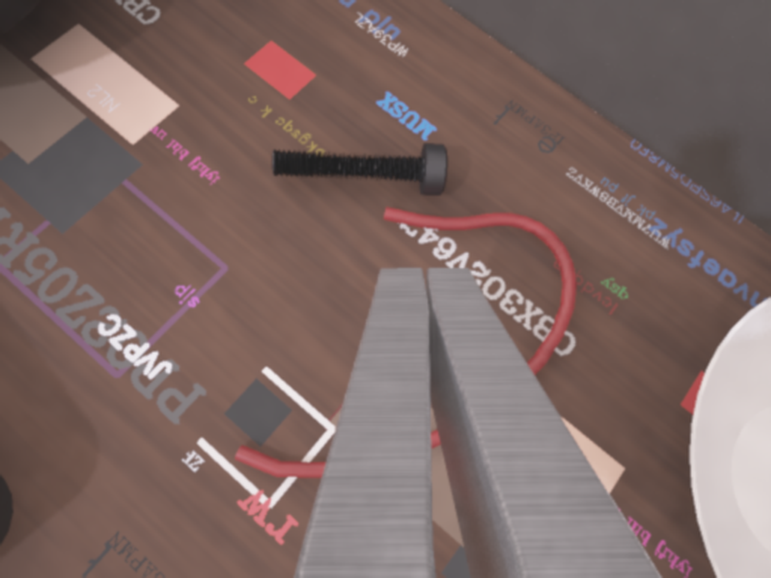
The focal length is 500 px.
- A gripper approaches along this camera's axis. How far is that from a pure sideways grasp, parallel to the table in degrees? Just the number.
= 73
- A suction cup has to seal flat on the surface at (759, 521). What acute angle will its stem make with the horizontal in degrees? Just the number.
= 90
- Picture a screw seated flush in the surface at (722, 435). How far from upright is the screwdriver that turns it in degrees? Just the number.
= 39
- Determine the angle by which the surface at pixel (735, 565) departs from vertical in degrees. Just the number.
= 48
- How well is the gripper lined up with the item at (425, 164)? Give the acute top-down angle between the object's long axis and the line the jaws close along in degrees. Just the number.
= 1
